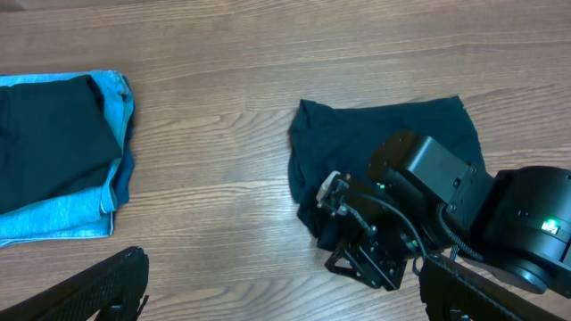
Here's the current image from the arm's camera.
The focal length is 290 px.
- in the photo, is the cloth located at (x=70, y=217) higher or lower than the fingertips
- higher
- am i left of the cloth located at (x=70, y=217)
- no
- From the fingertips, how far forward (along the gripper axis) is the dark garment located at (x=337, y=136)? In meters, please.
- 0.399 metres
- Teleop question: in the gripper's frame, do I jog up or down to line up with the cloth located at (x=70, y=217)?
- down
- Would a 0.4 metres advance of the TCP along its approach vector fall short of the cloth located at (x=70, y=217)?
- no
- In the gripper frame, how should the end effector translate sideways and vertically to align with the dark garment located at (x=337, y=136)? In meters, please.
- 0.088 metres to the right and 0.111 metres down
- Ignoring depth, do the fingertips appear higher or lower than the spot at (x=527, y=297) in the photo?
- higher
